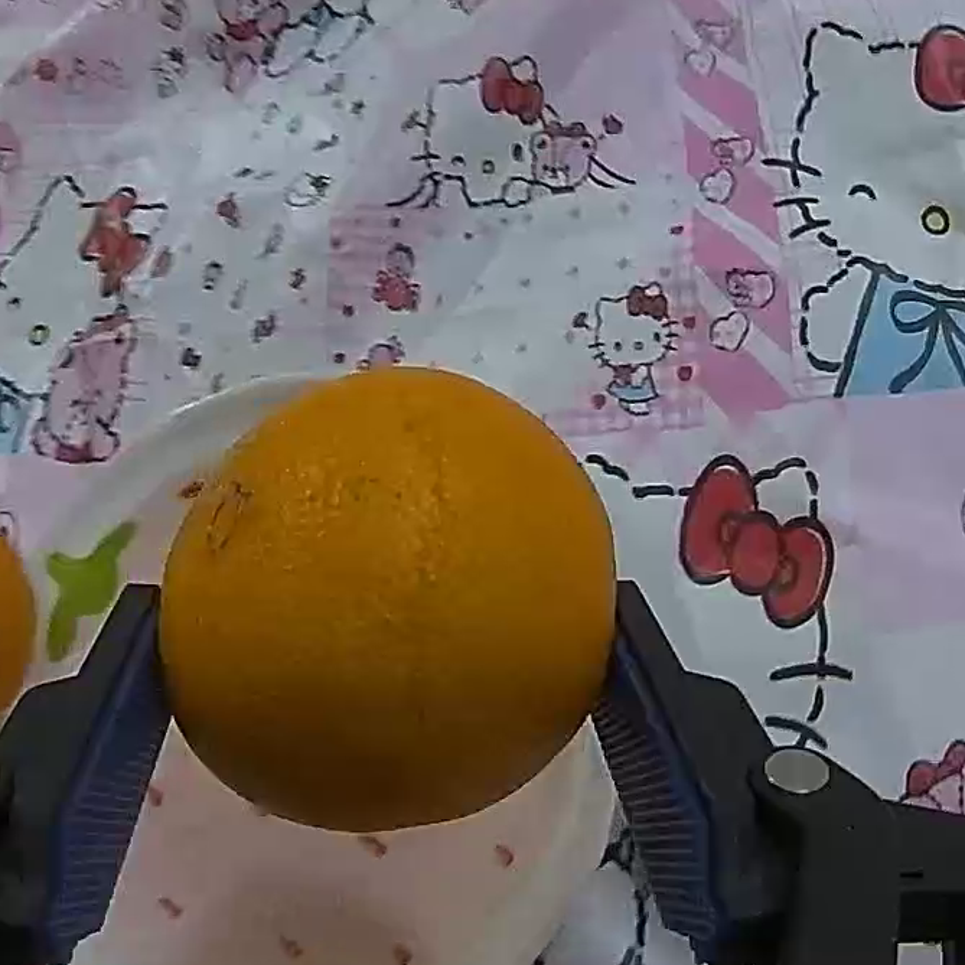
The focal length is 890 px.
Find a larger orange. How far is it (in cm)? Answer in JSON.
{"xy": [387, 599], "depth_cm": 9.5}
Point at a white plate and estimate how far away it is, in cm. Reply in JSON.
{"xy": [258, 951], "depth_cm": 19.7}
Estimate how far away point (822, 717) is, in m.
0.165
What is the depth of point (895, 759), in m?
0.152
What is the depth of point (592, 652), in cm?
9.8
